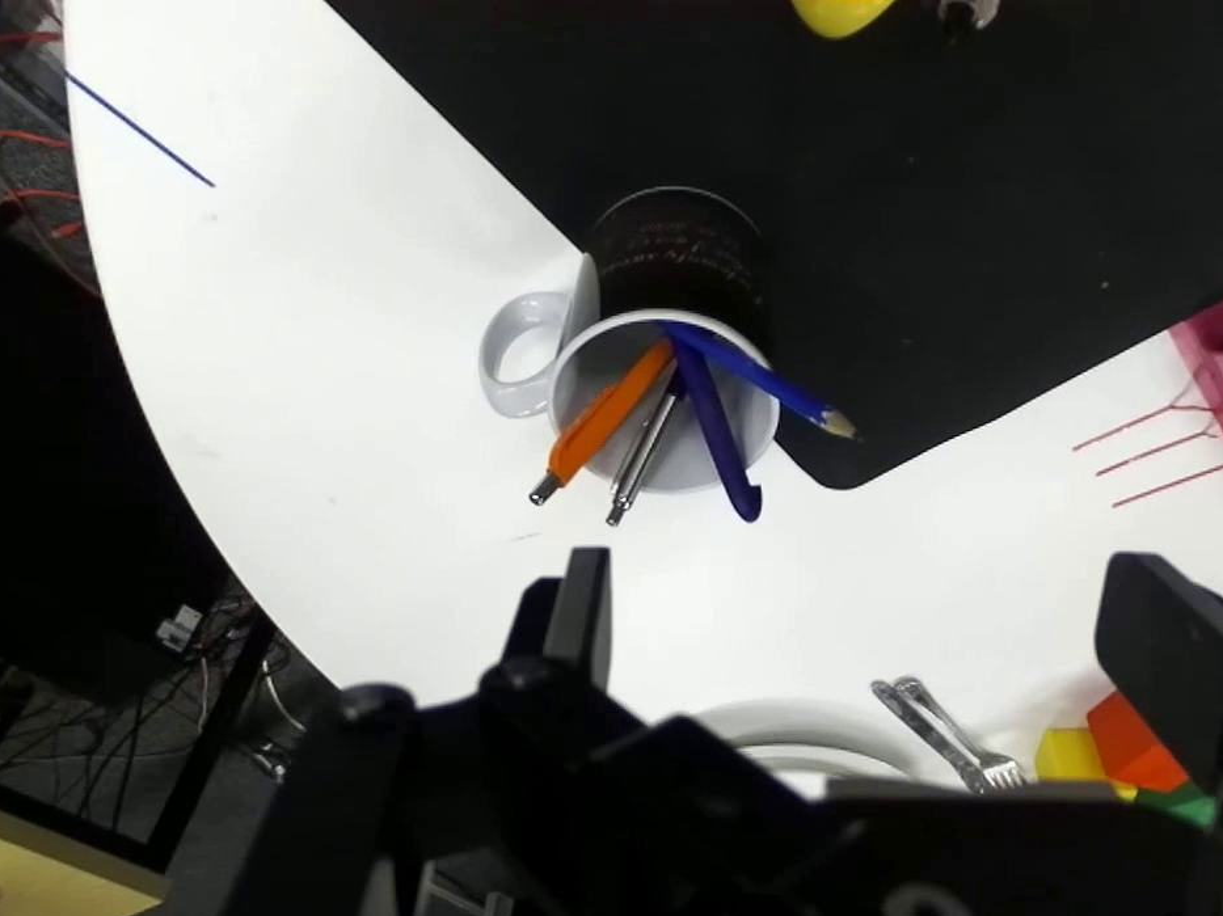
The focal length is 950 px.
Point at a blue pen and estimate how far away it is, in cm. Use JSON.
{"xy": [692, 364], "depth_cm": 36.5}
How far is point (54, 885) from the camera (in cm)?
99.5
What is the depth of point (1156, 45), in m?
0.353
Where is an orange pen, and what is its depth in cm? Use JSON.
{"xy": [616, 401], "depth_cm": 36.0}
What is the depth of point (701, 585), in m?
0.581
